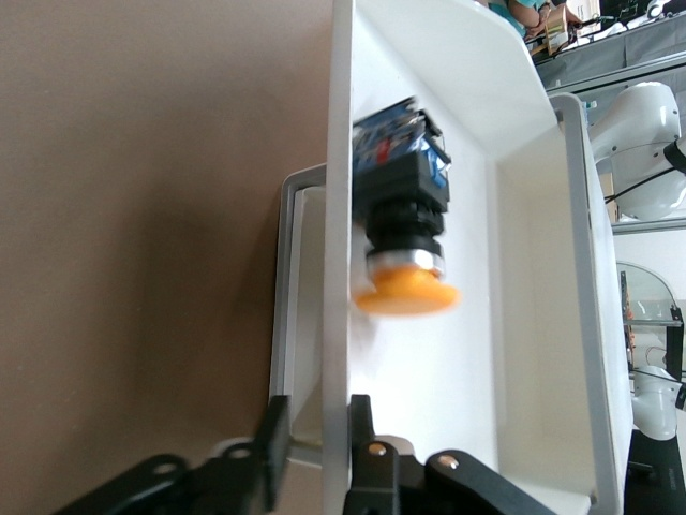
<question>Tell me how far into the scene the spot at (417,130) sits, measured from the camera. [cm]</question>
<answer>It's 18.4 cm away.</answer>
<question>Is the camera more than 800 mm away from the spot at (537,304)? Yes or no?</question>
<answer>No.</answer>
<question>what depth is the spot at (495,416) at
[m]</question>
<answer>Its depth is about 0.303 m.</answer>
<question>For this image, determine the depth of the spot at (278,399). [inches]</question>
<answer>Depth: 6.2 in.</answer>
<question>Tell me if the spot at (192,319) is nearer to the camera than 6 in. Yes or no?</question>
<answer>No.</answer>
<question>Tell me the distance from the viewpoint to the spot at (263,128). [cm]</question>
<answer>About 43.7 cm.</answer>
